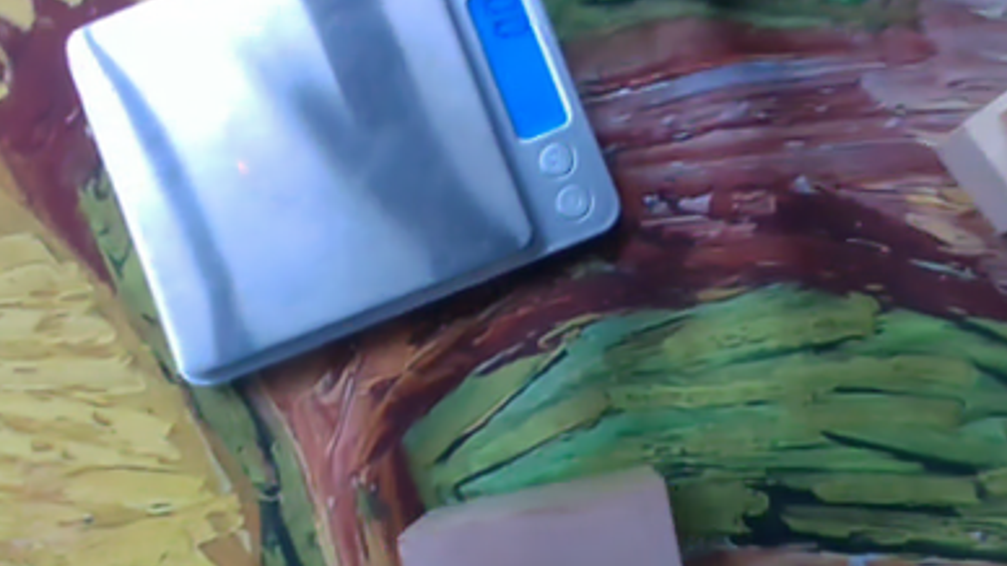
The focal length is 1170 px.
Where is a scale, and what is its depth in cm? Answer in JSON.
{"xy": [349, 149], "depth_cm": 31.5}
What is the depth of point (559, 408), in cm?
31.6
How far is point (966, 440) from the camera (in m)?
0.310
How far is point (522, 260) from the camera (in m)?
0.312
